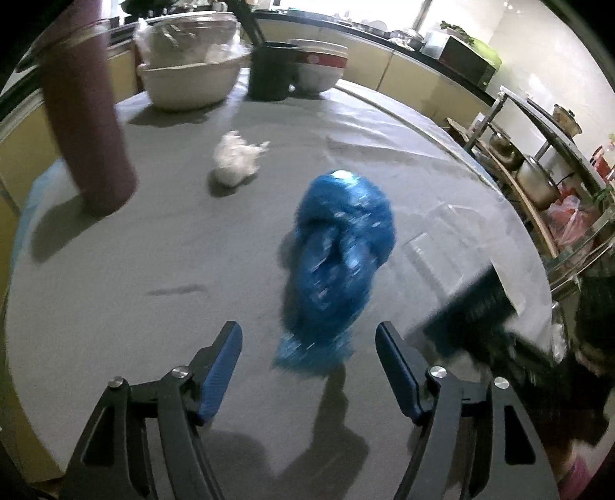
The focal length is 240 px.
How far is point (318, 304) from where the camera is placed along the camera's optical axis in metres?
0.126

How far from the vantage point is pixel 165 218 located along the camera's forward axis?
17.3 centimetres

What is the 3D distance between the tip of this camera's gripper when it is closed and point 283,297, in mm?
39

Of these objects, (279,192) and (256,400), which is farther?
(279,192)

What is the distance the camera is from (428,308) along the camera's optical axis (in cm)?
18.7

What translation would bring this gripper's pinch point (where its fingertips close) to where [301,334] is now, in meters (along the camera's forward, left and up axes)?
(0.013, 0.004, -0.009)

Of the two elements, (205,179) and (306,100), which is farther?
(306,100)

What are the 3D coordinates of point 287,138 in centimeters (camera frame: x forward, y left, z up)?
(26.4, 2.5, 15.6)

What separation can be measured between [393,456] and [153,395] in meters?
0.159

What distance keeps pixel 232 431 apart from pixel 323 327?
87 millimetres

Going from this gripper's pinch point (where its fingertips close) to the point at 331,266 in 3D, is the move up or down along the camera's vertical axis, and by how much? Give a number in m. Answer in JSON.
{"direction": "up", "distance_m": 0.033}

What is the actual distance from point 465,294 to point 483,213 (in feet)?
0.927

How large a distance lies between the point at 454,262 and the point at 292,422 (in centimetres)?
22.4

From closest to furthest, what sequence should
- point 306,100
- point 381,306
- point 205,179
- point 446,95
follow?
point 381,306, point 205,179, point 306,100, point 446,95

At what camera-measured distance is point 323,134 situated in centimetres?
28.8

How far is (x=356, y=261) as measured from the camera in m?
0.127

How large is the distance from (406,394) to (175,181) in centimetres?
24.2

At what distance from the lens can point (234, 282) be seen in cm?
16.1

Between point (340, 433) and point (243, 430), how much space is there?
0.204ft

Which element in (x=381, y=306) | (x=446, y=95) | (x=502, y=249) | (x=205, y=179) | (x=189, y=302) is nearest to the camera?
(x=189, y=302)

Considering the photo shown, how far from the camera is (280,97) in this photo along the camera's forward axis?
322 mm

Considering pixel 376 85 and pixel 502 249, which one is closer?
pixel 502 249

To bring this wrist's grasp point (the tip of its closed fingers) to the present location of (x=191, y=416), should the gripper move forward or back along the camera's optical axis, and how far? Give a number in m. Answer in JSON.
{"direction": "back", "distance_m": 0.073}

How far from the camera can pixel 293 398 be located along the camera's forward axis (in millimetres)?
131

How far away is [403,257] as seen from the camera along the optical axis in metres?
0.209

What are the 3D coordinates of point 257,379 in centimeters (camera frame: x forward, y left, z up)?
(13.3, 3.1, -7.2)

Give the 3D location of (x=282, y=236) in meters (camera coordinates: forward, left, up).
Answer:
(0.189, 0.020, 0.022)
